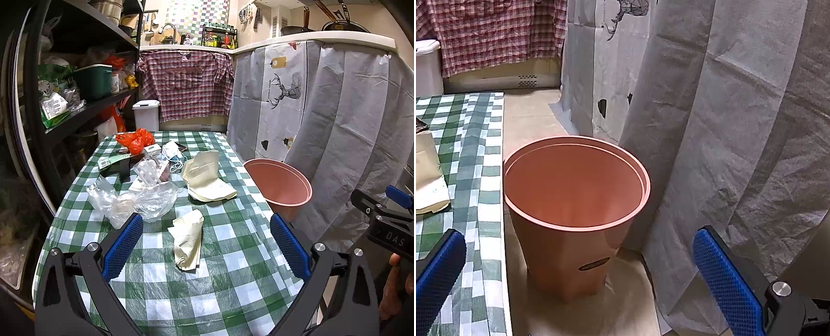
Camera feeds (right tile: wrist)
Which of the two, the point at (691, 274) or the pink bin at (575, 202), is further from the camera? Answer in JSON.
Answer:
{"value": "pink bin at (575, 202)"}
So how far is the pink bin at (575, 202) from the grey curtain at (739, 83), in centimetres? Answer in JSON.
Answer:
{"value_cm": 42.3}
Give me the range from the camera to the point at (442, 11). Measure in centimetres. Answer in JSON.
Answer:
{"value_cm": 95.4}
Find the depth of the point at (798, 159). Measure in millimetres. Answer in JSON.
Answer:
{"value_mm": 270}
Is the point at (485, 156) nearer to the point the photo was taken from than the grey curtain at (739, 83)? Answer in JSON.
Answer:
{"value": false}
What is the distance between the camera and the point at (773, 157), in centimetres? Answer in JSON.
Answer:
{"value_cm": 29.5}
